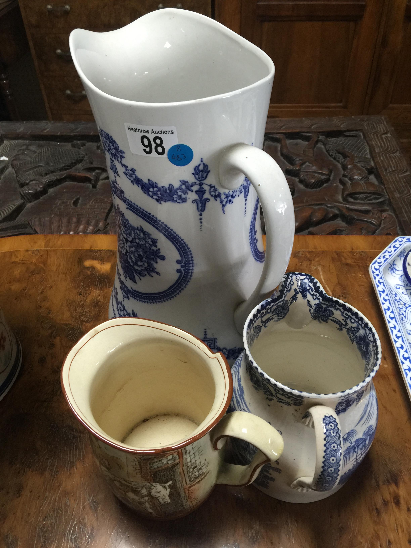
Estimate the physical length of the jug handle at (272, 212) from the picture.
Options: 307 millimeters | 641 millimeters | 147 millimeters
147 millimeters
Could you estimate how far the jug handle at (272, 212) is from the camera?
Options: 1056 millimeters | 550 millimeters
550 millimeters
